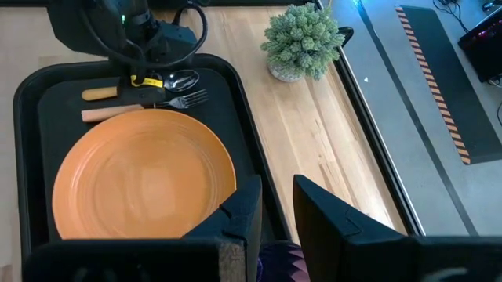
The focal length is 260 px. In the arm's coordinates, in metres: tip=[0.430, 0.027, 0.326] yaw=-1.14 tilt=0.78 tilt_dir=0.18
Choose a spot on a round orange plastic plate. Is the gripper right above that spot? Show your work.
Round orange plastic plate: at (141, 176)
Spot straight below the gripper: (212, 229)
Offset right in the picture ~ -0.116 m
Offset up in the picture ~ 0.075 m
Picture right, in the arm's axes = (cos(yaw), sin(yaw)) = (cos(-1.14), sin(-1.14)) = (0.418, -0.909)
Picture up, in the arm's axes = (-sin(yaw), cos(yaw)) = (0.909, 0.418)
Move = offset right * picture right + offset up * picture up = -0.116 * (0.418, -0.909) + 0.075 * (0.909, 0.418) = (0.020, 0.137) m
New position = tip + move = (0.430, 0.027) + (0.020, 0.137) = (0.450, 0.164) m
Length of the move = sqrt(0.020**2 + 0.137**2) = 0.138 m
Lined up (within 0.02 m)? 0.138 >= 0.02, so no
